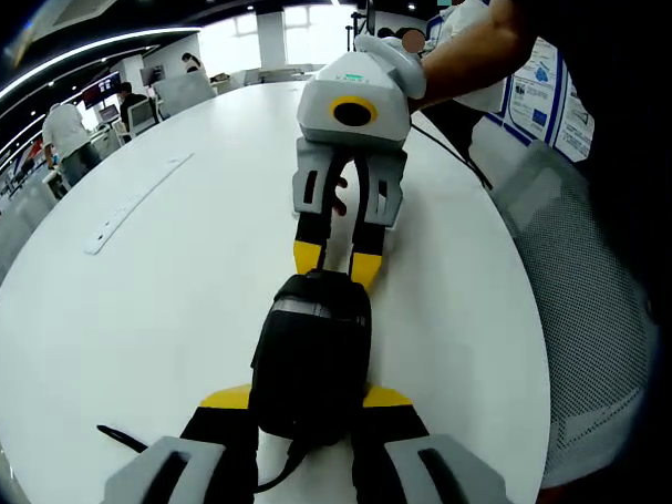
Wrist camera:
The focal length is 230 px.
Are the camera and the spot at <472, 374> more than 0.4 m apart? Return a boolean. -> False
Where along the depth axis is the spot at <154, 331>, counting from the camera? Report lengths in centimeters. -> The camera is 14.8 cm from the spot at <154, 331>.
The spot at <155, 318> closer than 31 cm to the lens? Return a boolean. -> True
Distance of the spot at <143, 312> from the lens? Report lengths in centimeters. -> Depth: 15.8 cm.
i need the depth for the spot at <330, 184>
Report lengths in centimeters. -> The spot at <330, 184> sits about 17.7 cm away.
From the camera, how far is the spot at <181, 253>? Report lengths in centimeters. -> Its depth is about 21.0 cm.
